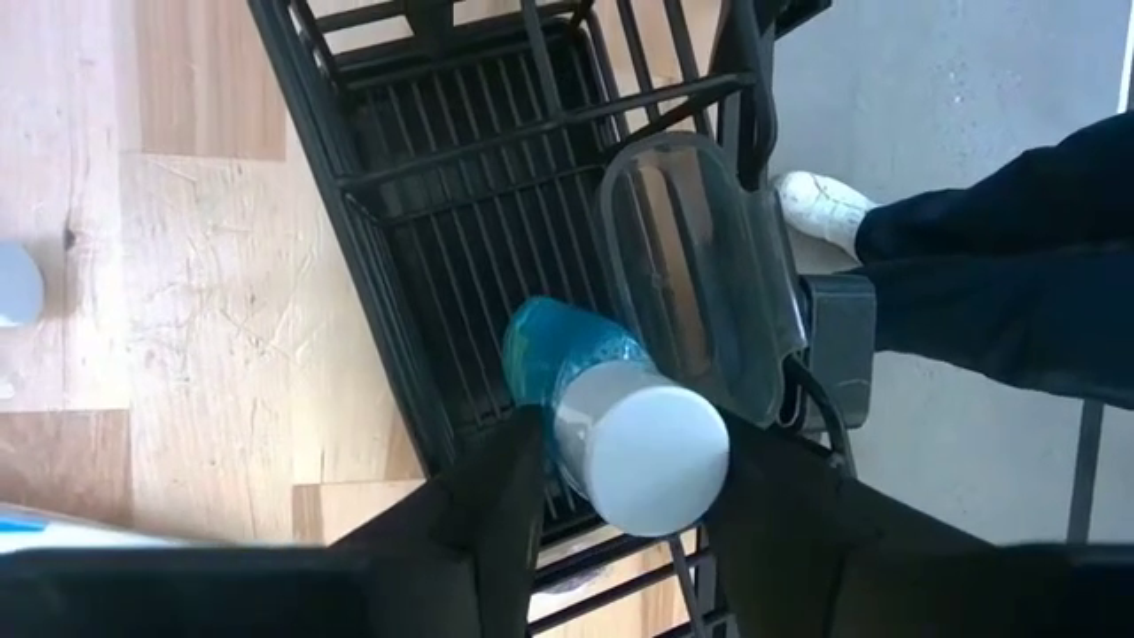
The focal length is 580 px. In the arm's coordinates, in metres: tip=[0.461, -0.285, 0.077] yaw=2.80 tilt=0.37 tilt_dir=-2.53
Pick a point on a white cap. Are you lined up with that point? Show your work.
White cap: at (642, 459)
Going straight down, the gripper lands at: (623, 424)
Offset right in the image ≈ -0.006 m (as if seen from straight overhead; perspective puts the point's pixel right of the landing spot)
Offset up in the image ≈ 0.001 m
Image right, in the arm's axes = (cos(yaw), sin(yaw)) = (cos(2.80), sin(2.80)) = (-0.942, 0.335)
Image up, in the arm's axes = (-sin(yaw), cos(yaw)) = (-0.335, -0.942)
Move = offset right * image right + offset up * image up = -0.006 * (-0.942, 0.335) + 0.001 * (-0.335, -0.942) = (0.005, -0.003) m
Target = tip + move = (0.461, -0.285) + (0.005, -0.003) = (0.466, -0.288) m
Length of the move = sqrt(0.005^2 + (-0.003)^2) = 0.006 m
Lined up (within 0.02 m)? 0.006 < 0.02, so yes
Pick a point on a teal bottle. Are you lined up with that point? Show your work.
Teal bottle: at (541, 346)
Going straight down, the gripper lands at: (623, 424)
Offset right in the image ≈ -0.013 m
Offset up in the image ≈ 0.013 m
Image right, in the arm's axes = (cos(yaw), sin(yaw)) = (cos(2.80), sin(2.80)) = (-0.942, 0.335)
Image up, in the arm's axes = (-sin(yaw), cos(yaw)) = (-0.335, -0.942)
Move = offset right * image right + offset up * image up = -0.013 * (-0.942, 0.335) + 0.013 * (-0.335, -0.942) = (0.008, -0.017) m
Target = tip + move = (0.461, -0.285) + (0.008, -0.017) = (0.469, -0.302) m
Length of the move = sqrt(0.008^2 + (-0.017)^2) = 0.019 m
Lined up (within 0.02 m)? 0.019 < 0.02, so yes
